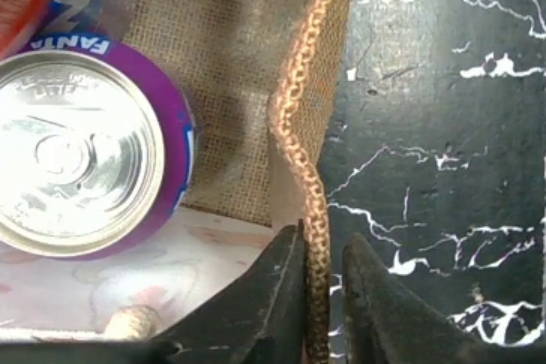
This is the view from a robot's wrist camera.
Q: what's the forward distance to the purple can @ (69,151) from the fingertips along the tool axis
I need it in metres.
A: 0.020
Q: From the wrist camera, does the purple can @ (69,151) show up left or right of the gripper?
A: left
